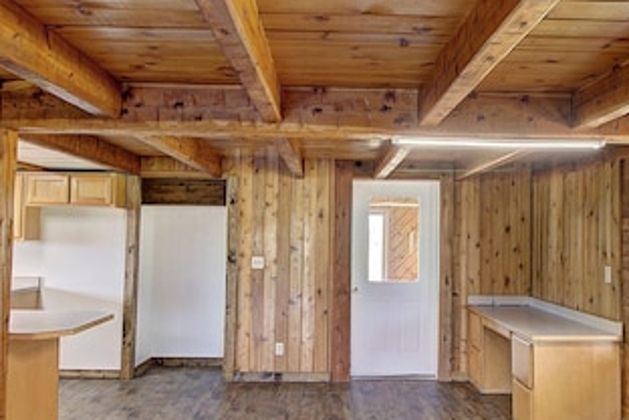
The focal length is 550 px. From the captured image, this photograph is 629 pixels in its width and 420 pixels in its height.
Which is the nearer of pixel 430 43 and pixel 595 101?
pixel 430 43

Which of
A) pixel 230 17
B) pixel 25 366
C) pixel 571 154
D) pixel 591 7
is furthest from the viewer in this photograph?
pixel 571 154

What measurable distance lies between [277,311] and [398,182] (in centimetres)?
182

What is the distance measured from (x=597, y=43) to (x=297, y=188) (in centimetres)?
381

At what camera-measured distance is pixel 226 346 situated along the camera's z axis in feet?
18.4

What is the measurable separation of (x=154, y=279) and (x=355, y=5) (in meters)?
5.14

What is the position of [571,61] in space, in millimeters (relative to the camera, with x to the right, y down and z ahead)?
(1118, -638, 2324)

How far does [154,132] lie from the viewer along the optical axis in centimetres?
296

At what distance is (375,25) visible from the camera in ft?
6.38

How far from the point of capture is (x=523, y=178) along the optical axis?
5503 millimetres

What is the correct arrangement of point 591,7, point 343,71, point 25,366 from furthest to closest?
1. point 25,366
2. point 343,71
3. point 591,7

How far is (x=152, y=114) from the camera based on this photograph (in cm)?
286

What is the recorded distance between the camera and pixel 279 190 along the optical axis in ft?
18.6

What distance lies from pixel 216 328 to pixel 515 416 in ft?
11.2

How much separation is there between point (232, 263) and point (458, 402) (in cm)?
255

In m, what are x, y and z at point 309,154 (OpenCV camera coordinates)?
(-0.03, -0.52, 5.25)

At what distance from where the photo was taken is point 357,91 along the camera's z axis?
109 inches

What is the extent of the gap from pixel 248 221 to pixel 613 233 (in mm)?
3369

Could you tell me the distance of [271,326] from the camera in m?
5.60

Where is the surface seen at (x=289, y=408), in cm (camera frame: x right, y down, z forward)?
(-20, 171, 468)

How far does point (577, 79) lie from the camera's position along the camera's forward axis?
8.49 feet

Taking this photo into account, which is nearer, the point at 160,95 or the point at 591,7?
the point at 591,7

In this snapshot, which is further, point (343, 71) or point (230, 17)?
point (343, 71)
